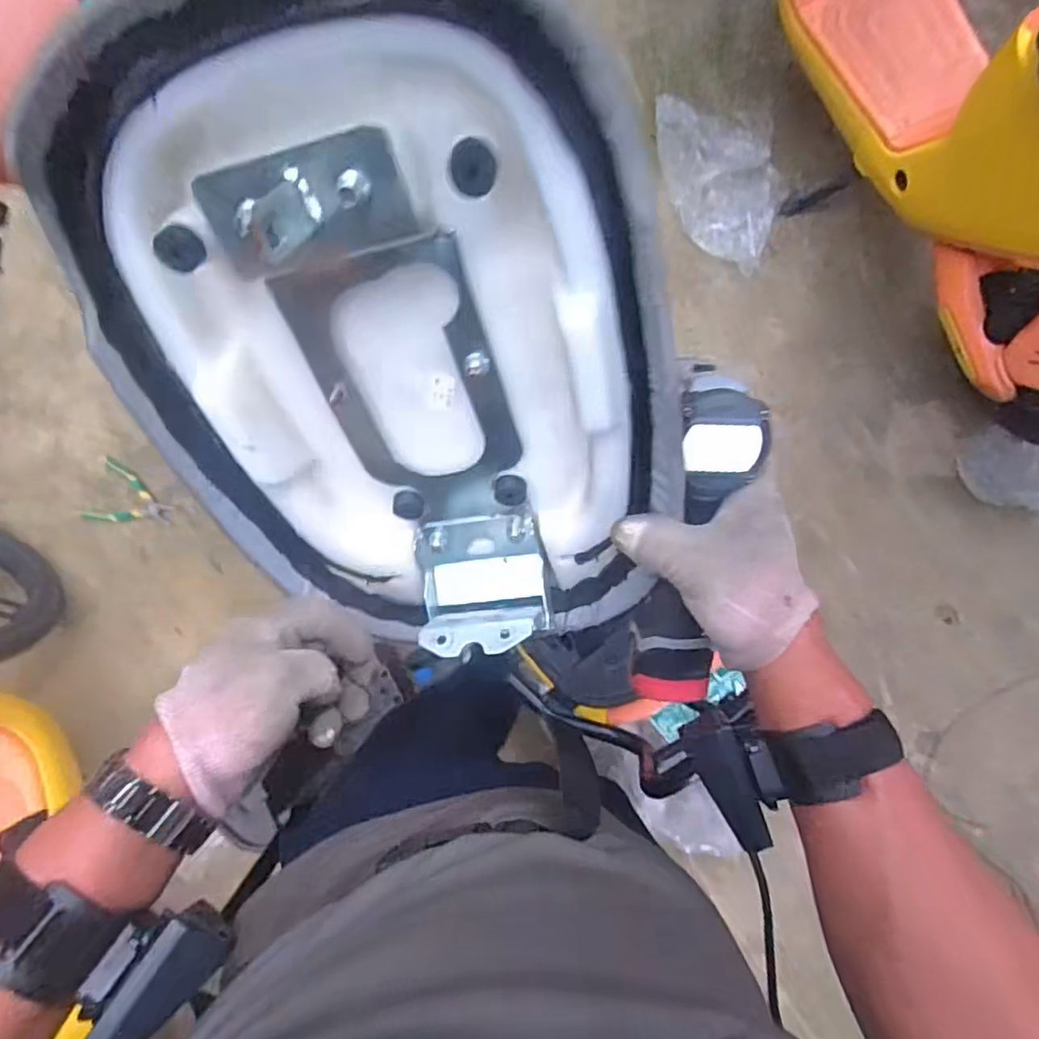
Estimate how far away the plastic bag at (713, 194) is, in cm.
137.6
